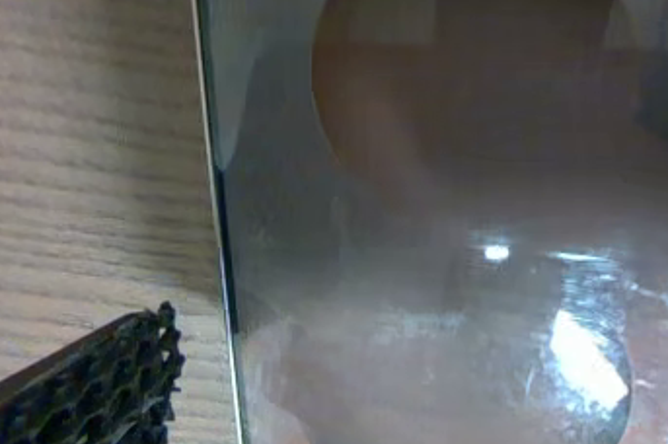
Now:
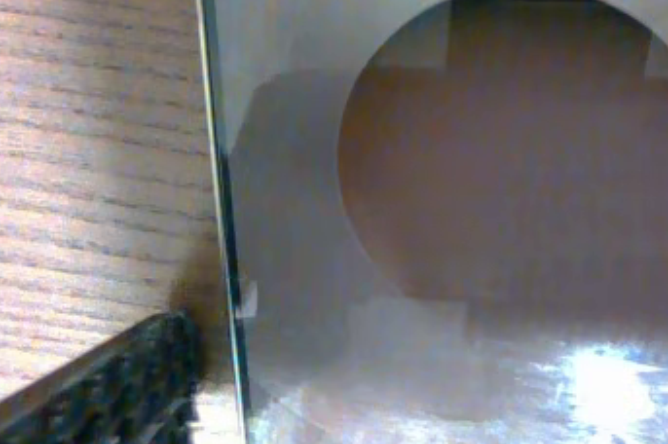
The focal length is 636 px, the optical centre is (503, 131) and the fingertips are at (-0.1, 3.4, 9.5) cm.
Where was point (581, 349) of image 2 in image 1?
[529, 246]
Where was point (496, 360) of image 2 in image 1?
[456, 259]
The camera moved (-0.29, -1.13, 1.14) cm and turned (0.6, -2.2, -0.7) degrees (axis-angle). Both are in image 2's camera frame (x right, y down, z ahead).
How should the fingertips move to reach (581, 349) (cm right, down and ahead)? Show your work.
Same point in image 1: (529, 246)
Lens distortion: small
Corrected for the turn = (529, 246) rotated by (-0.6, 2.2, 0.7) degrees = (552, 254)
Parallax in y = 254 − 349 = -95 px
Pixels from centre = 254 − 131 = 123 px
Depth = (focal length × move down − pixels from centre × move ahead) / parallax = (636 × (-1.13) − 123 × 1.14) / (-95) = (-718.68 − 140.22) / (-95) = -858.9 / (-95) = 9.0 cm
Right of the camera = (x − centre x) × depth / focal length = (581 − 503) × 9.0 / 636 = 1.1 cm
Down from the camera = (y − centre y) × depth / focal length = (349 − 131) × 9.0 / 636 = 3.1 cm
Offset = (right, down, depth) − fingertips = (1.1, 3.1, 9.0) − (-0.1, 3.4, 9.5) = (1.2, -0.3, -0.5) cm
Between the fingers? yes
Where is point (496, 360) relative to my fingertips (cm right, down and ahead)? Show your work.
Same point in image 1: (456, 259)
Lens distortion: small
Corrected for the turn = (456, 259) rotated by (-0.6, 2.2, 0.7) degrees = (479, 265)
Parallax in y = 265 − 360 = -95 px
Pixels from centre = 265 − 131 = 134 px
Depth = (focal length × move down − pixels from centre × move ahead) / parallax = (636 × (-1.13) − 134 × 1.14) / (-95) = (-718.68 − 152.76) / (-95) = -871.44 / (-95) = 9.2 cm
Right of the camera = (x − centre x) × depth / focal length = (496 − 503) × 9.2 / 636 = -0.1 cm
Down from the camera = (y − centre y) × depth / focal length = (360 − 131) × 9.2 / 636 = 3.3 cm
Offset = (right, down, depth) − fingertips = (-0.1, 3.3, 9.2) − (-0.1, 3.4, 9.5) = (0.0, -0.1, -0.3) cm
Between the fingers? yes
